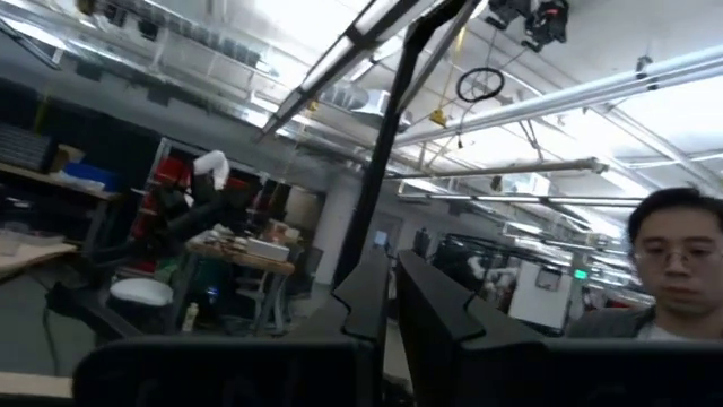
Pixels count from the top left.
Distance of pixel column 635, row 258 from the lens (meters)? Return JSON.
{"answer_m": 0.75}
what's the real distance pixel column 17, row 172 to the person at column 672, row 266
(Unit: meters) Return JSON.
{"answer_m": 4.46}
Depth of pixel column 315, row 152 minus depth of the person at column 672, row 266 (meters)? Return JSON.
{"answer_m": 4.44}
Could you estimate how far pixel column 17, row 172 is from the camera (meters)? Return JSON.
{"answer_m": 3.21}
From the camera's point of view, is pixel column 253, row 308 more than 3.6 meters away? Return JSON.
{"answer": false}
Tell me how far it is between pixel column 231, row 196 and pixel column 253, row 308. (Unit: meters) Return JSON.
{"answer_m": 2.27}
